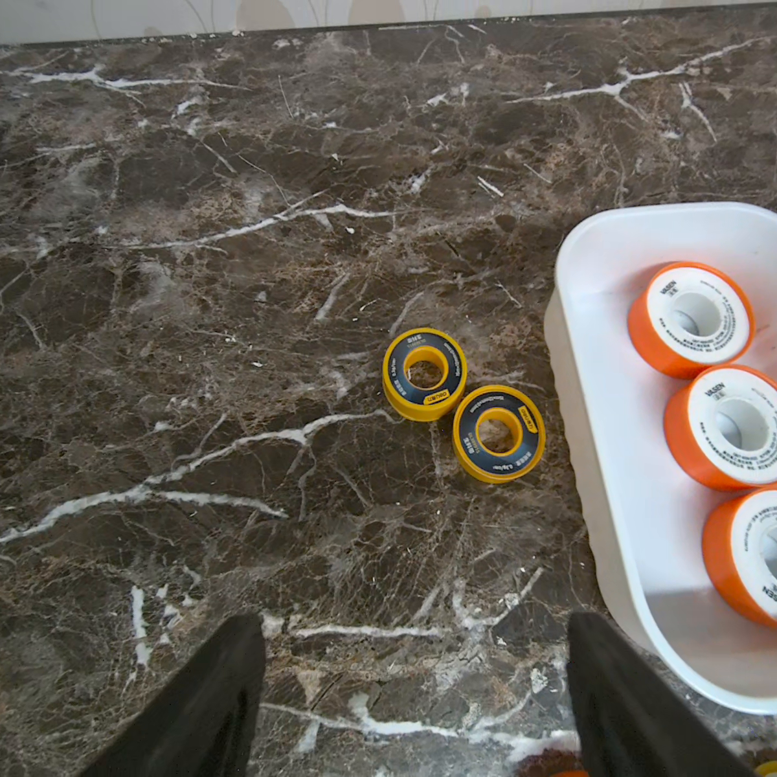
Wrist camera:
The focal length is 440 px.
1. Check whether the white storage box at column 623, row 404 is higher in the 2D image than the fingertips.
yes
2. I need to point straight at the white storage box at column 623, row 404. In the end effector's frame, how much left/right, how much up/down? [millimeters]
140 millimeters to the right / 52 millimeters down
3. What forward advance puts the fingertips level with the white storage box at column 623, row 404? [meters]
0.190 meters
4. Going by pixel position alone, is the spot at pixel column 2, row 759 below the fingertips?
yes
